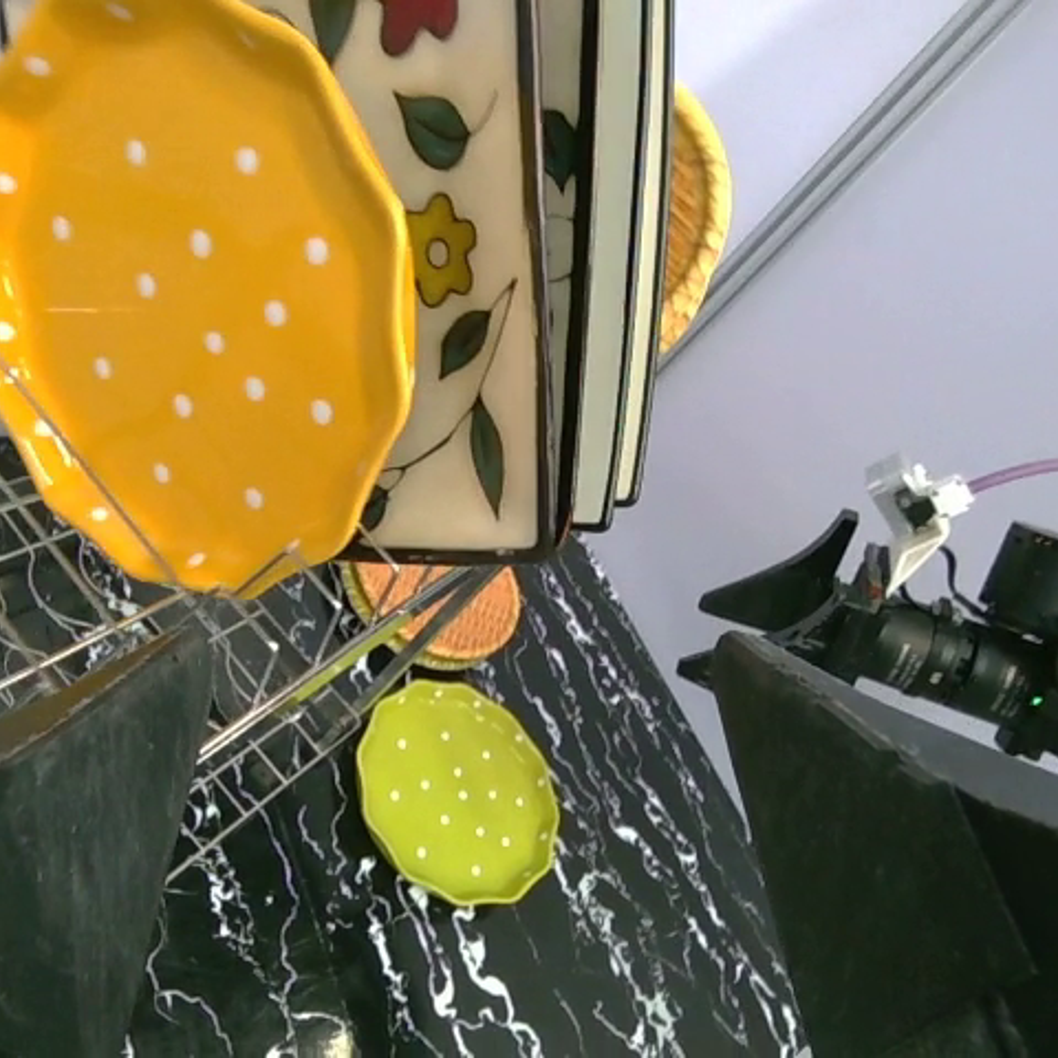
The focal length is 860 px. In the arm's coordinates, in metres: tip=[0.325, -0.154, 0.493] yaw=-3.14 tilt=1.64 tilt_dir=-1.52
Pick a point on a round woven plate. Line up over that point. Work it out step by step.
Round woven plate: pixel (699, 214)
Spot straight below the gripper: below the image
Offset right in the image ≈ 0.095 m
Offset up in the image ≈ 0.253 m
Image right, in the arm's axes = (cos(yaw), sin(yaw)) = (cos(-3.14), sin(-3.14)) = (-1.000, -0.002)
Image up, in the arm's axes = (-sin(yaw), cos(yaw)) = (0.002, -1.000)
Move = offset right × image right + offset up × image up = 0.095 × (-1.000, -0.002) + 0.253 × (0.002, -1.000) = (-0.094, -0.253) m
Goal = tip + move = (0.325, -0.154) + (-0.094, -0.253) = (0.231, -0.407) m
Distance to move = √((-0.094)² + (-0.253)²) = 0.270 m
Lined up before moving (within 0.02 m)? 0.270 ≥ 0.02, so no
